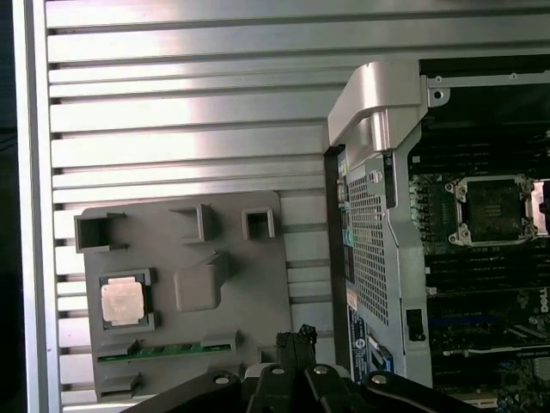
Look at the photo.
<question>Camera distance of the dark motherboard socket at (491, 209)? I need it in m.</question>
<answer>0.365</answer>
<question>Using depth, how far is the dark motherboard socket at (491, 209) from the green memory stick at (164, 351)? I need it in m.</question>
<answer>0.381</answer>
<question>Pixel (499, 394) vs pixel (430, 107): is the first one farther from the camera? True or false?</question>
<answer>True.</answer>
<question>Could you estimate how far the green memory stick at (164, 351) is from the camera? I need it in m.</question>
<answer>0.355</answer>
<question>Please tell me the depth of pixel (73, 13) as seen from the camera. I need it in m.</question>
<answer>0.386</answer>
